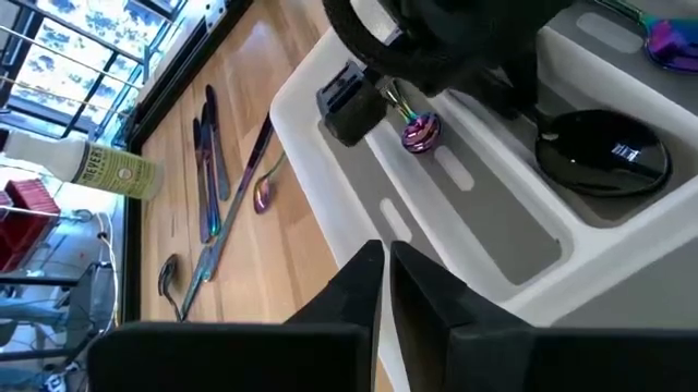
The range from the camera to the spot at (670, 28) is 18 cm.
The real-world distance between the spot at (670, 28) and the spot at (406, 71) is approximately 14 cm.
Measured from the camera, the spot at (290, 152) is 31 cm away.
The depth at the spot at (95, 146) is 52 cm.
Between the spot at (242, 213) and the spot at (71, 316), the one lying at greater depth is the spot at (71, 316).
